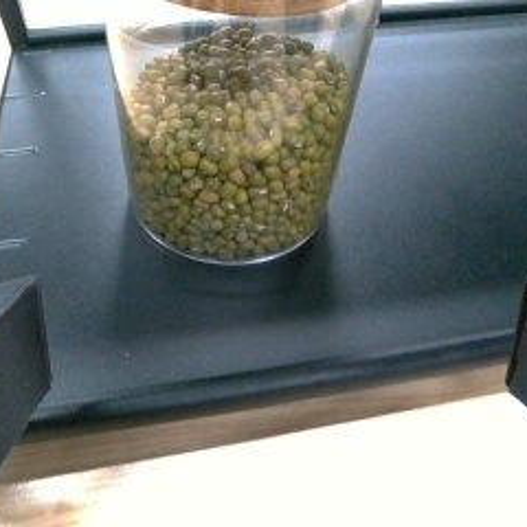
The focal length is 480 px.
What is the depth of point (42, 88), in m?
0.200
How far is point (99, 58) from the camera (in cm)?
21.7
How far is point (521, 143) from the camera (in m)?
0.182
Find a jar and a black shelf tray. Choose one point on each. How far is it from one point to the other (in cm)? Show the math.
Jar: at (238, 71), depth ~ 10.3 cm
Black shelf tray: at (519, 172), depth ~ 17.1 cm
Difference in the image plane ~ 10.2 cm
Depth difference = 17.1 - 10.3 = 6.8 cm
Total distance = sqrt(difference in the image plane**2 + depth difference**2) = sqrt(10.2**2 + 6.8**2) = 12.3 cm
